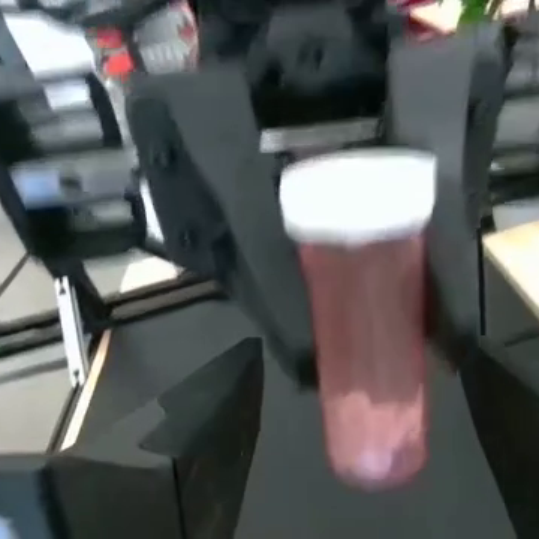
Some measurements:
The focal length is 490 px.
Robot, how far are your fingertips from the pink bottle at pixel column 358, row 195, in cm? 4.1 cm from the fingertips.
